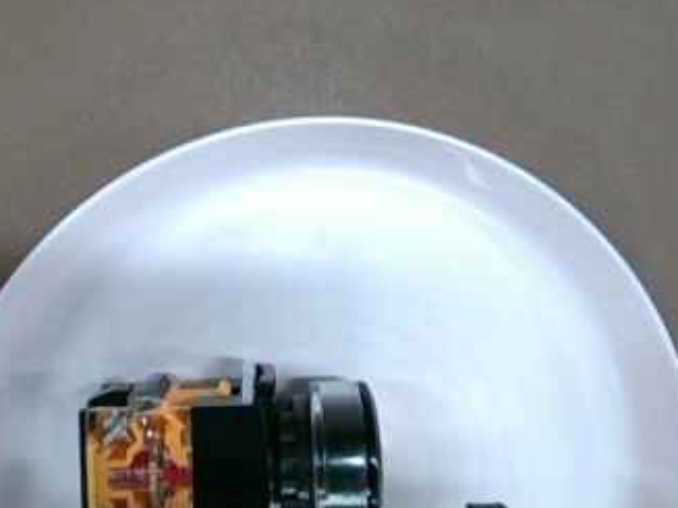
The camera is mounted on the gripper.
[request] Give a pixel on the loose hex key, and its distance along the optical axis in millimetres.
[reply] I'd need a view that shows the loose hex key, and this one doesn't.
[request] Please determine how far apart pixel (x=374, y=48) and pixel (x=139, y=291) are. No need to be exact.
[reply] Estimated: 86 mm.
[request] Locate the orange switch and estimate the distance from the camera (millimetres).
[reply] (x=229, y=467), 180 mm
